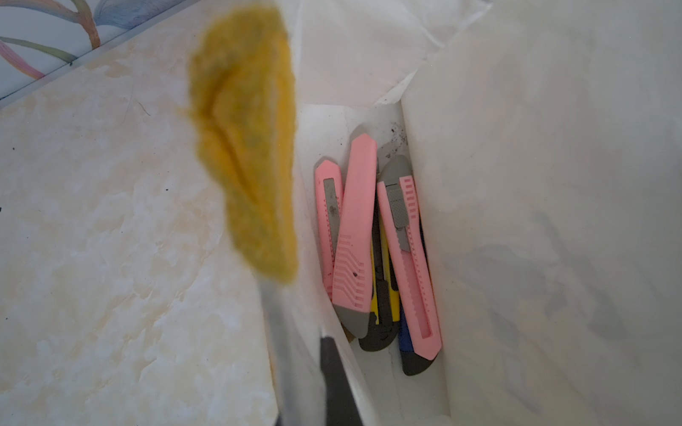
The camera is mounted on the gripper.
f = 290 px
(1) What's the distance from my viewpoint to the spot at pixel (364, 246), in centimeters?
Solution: About 24.7 centimeters.
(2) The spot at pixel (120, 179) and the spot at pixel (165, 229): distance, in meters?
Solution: Roughly 0.068 meters in a straight line.
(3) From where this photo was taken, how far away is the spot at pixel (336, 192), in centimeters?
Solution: About 26.1 centimeters.
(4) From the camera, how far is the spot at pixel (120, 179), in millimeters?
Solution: The camera is 269 millimeters from the spot at pixel (120, 179).
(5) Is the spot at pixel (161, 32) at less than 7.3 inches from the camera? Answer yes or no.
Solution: no
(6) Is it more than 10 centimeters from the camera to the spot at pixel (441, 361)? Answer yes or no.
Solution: yes
